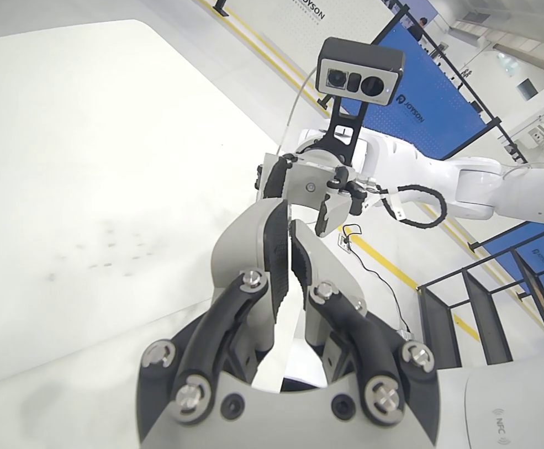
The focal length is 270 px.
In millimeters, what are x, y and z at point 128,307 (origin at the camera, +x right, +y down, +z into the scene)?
(-155, 90, 294)

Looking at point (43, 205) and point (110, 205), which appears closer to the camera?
point (43, 205)

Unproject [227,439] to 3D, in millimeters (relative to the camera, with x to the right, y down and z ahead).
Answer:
(-9, 45, 54)

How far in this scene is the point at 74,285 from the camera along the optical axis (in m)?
0.27

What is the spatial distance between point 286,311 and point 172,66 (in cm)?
53.6

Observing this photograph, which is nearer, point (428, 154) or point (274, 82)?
point (274, 82)

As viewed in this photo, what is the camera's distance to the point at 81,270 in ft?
0.93

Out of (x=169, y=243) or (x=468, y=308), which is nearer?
(x=169, y=243)

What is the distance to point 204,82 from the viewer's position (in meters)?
0.60

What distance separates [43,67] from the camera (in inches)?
14.50

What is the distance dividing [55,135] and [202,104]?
0.949 feet

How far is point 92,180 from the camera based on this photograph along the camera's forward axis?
33.6cm

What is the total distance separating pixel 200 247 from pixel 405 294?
78.49 inches

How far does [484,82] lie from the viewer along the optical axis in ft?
15.19

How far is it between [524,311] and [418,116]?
12.271 feet

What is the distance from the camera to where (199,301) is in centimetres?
34.5

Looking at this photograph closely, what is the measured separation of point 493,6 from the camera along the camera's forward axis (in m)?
4.97

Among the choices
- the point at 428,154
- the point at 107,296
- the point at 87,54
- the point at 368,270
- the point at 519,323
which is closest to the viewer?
the point at 107,296

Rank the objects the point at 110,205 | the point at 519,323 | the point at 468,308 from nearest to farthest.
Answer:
the point at 110,205 → the point at 468,308 → the point at 519,323

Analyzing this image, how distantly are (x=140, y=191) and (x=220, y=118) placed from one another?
27.6 centimetres

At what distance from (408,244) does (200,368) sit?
8.983ft

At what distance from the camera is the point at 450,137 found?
2.71 metres

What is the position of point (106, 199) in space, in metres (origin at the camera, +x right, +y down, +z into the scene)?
(-0.204, -0.031, 0.336)
